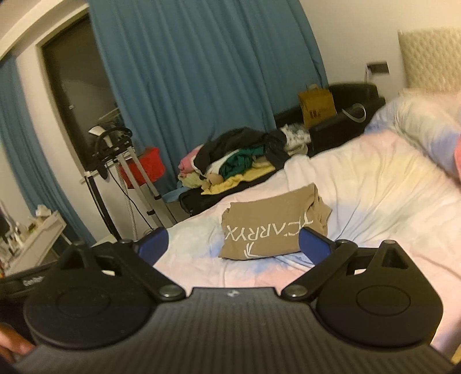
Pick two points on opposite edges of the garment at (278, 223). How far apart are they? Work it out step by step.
Real size ≈ 27.9 cm
Edge pixels: (224, 237), (331, 211)
Apparent size = sqrt((331 - 224)^2 + (237 - 211)^2) = 110 px
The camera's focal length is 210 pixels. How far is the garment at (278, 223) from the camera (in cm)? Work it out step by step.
Depth = focal length * real size / apparent size = 210 * 27.9 / 110 = 53.3 cm
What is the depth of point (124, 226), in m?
1.76
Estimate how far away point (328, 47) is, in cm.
138.8
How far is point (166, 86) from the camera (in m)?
1.40
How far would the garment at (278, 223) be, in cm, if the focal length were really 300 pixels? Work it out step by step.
Depth = focal length * real size / apparent size = 300 * 27.9 / 110 = 76.1 cm
